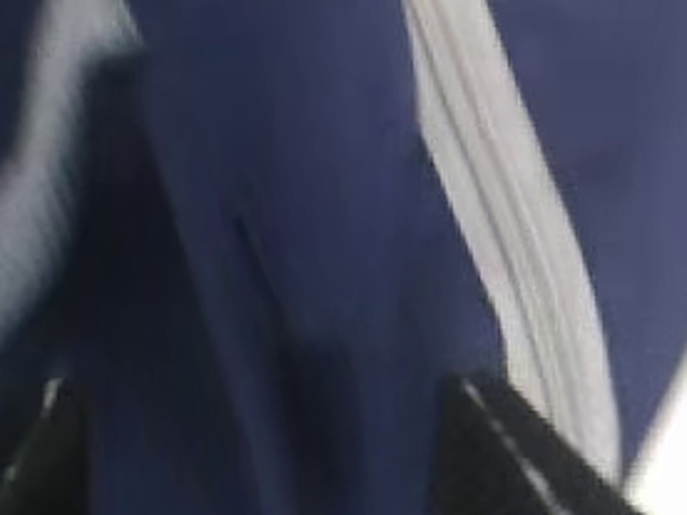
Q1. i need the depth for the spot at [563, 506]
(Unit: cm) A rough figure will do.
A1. 9 cm

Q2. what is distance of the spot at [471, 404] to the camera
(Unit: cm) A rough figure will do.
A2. 11 cm

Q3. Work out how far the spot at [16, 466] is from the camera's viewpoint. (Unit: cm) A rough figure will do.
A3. 10 cm

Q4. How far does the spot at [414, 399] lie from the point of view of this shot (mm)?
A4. 138 mm

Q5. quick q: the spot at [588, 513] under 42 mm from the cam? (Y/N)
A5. N

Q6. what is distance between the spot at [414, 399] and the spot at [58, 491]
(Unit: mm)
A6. 48 mm

